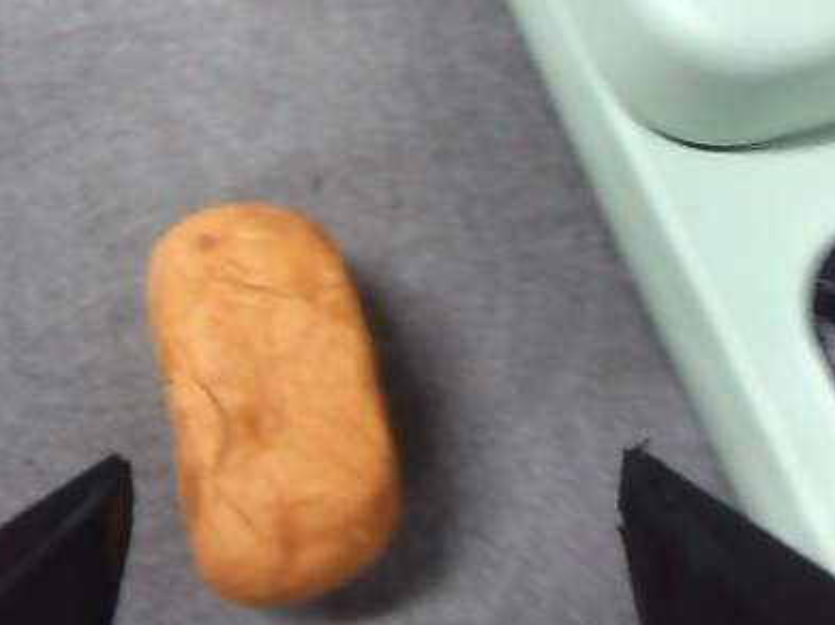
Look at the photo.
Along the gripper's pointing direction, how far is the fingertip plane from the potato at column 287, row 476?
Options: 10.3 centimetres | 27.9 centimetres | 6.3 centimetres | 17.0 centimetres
6.3 centimetres
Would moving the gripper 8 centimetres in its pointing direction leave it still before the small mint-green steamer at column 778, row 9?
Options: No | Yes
Yes
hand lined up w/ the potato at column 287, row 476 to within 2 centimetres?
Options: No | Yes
No
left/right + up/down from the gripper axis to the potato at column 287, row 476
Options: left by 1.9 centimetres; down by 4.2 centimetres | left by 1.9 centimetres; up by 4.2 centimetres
left by 1.9 centimetres; down by 4.2 centimetres
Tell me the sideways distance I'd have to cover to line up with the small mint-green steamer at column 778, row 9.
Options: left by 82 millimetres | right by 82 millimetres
right by 82 millimetres
